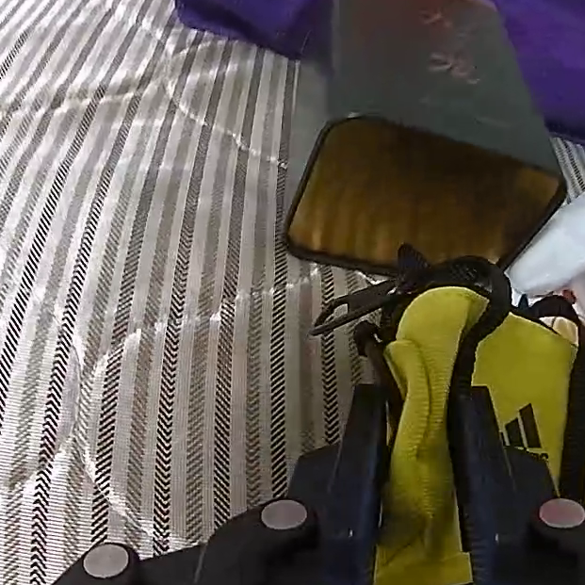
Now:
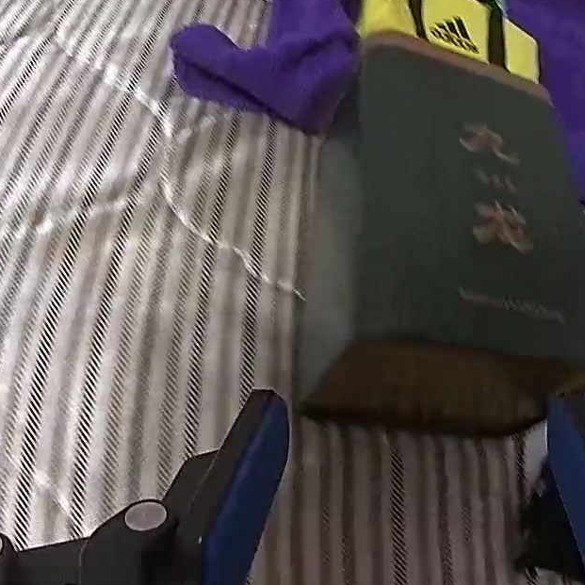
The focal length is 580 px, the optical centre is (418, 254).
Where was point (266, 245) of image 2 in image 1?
[254, 130]
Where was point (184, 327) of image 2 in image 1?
[181, 181]
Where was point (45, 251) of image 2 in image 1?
[61, 125]
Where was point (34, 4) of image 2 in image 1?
out of view
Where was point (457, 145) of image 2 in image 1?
[414, 19]
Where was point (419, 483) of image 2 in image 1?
hidden
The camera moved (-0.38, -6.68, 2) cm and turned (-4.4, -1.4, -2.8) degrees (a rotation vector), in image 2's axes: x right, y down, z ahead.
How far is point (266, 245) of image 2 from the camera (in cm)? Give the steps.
In image 1: (254, 130)
Lens distortion: too large to triangulate
Depth by eye ≈ 19.8 cm
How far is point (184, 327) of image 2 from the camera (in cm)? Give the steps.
In image 1: (181, 181)
Lens distortion: too large to triangulate
Depth by eye ≈ 16.9 cm
